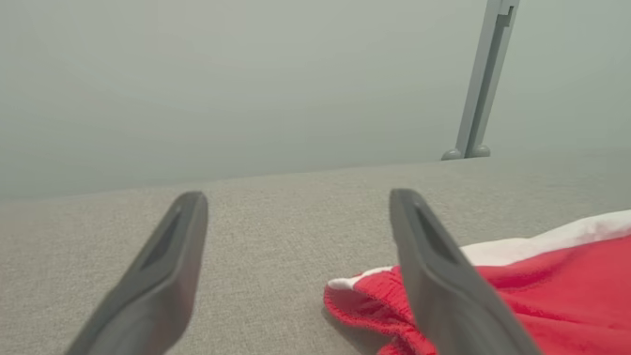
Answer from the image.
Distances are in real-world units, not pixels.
Q: I want to know how far point [300, 27] is from point [312, 39].
A: Around 26 millimeters.
Q: Judging from the image, how far is point [377, 328] from point [180, 3]?
A: Estimated: 540 millimeters.
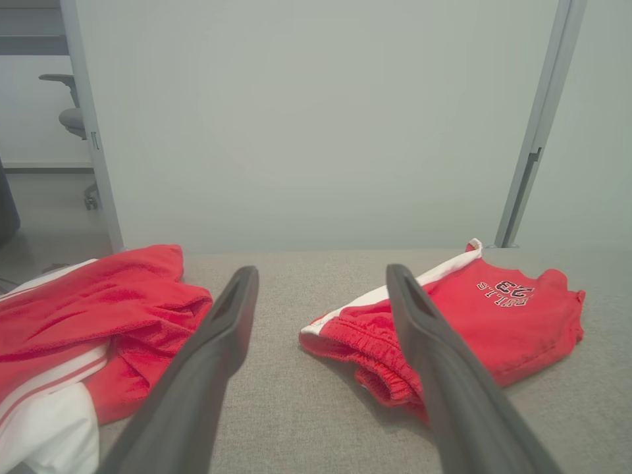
Q: I want to know how far point [51, 363] is from point [254, 231].
A: Around 584 millimeters.
Q: Judging from the image, how far is point [107, 60] from point [259, 125]?
A: Estimated: 301 millimeters.
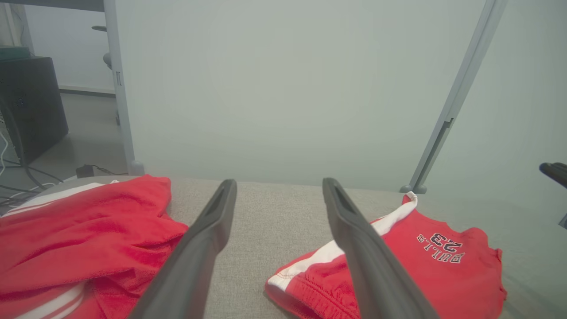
Q: I want to know how far point [136, 254] is from point [105, 72].
A: Around 2928 millimeters.
Q: Judging from the image, how far is point [276, 214] from point [407, 157]?
A: Estimated: 624 millimeters.
